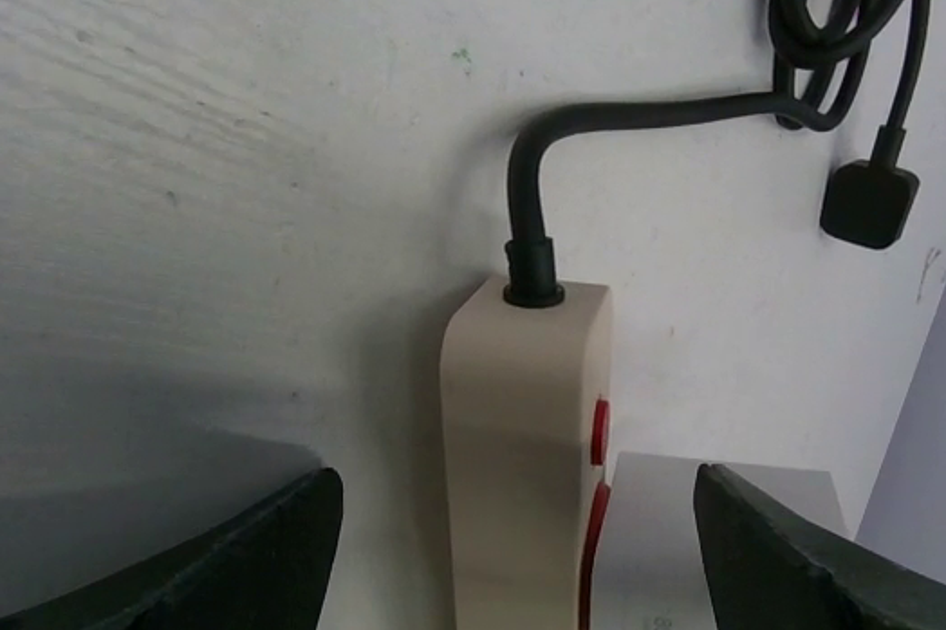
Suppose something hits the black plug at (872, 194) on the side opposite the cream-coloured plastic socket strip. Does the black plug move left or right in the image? left
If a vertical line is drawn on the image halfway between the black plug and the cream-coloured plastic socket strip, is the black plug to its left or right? right
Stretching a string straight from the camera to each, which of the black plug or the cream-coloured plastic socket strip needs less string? the cream-coloured plastic socket strip
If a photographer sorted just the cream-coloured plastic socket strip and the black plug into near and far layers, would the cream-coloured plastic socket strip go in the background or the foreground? the foreground
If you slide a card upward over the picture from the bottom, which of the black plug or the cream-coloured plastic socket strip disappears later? the black plug
